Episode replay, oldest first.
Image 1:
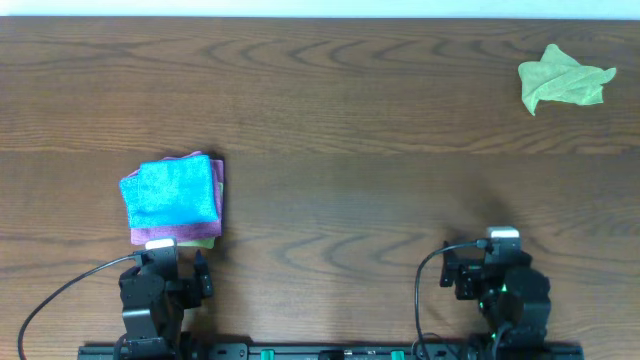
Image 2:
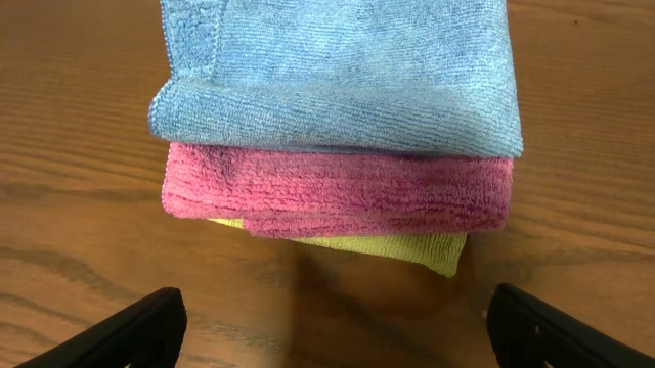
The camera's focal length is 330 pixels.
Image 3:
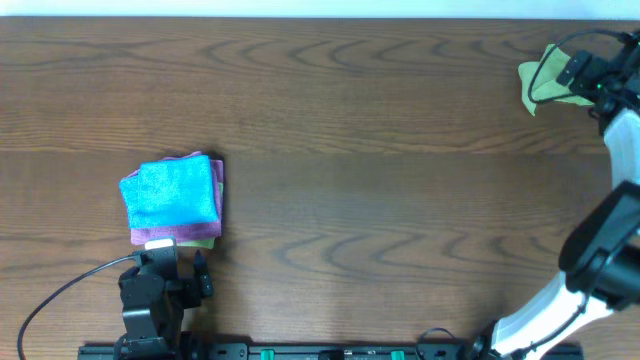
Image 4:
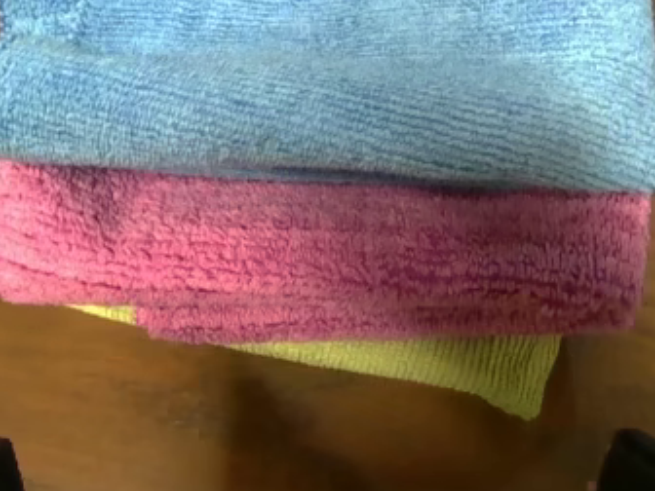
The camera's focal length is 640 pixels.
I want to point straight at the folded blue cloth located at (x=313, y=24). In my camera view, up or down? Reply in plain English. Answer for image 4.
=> Up.
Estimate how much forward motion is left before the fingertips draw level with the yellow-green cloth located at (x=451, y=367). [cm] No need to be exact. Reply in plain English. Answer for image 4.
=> Roughly 6 centimetres.
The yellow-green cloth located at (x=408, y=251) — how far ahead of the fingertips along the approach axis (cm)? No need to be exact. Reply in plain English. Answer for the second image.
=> 6 centimetres.
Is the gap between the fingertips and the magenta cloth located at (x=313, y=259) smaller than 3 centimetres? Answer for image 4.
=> No
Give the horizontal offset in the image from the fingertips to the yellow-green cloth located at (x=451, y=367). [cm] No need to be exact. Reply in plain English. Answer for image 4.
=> Something like 4 centimetres to the right.
